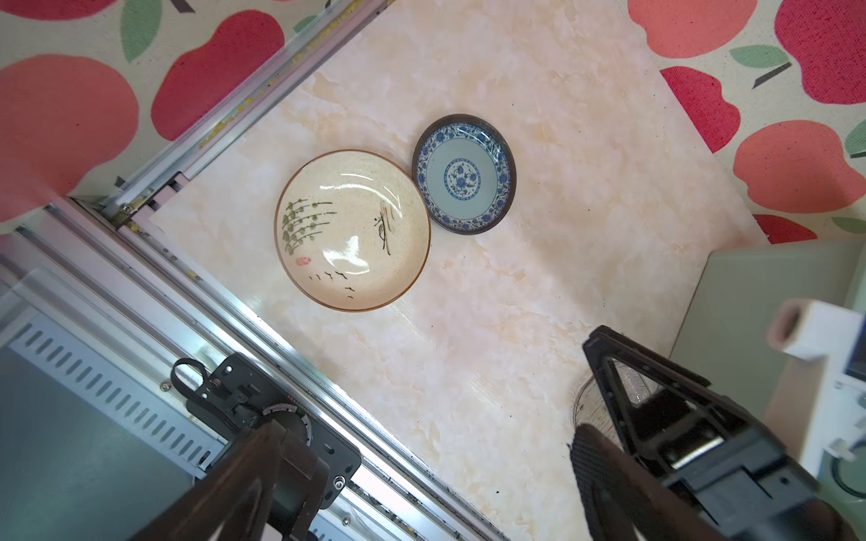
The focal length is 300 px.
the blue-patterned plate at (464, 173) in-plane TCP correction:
5.9 cm to the right, then 0.4 cm up
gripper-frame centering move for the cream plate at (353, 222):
8.8 cm to the left, then 4.0 cm down
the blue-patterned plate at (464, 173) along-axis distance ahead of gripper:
37.0 cm
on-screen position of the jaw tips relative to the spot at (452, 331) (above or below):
below
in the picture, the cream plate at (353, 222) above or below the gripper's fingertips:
above
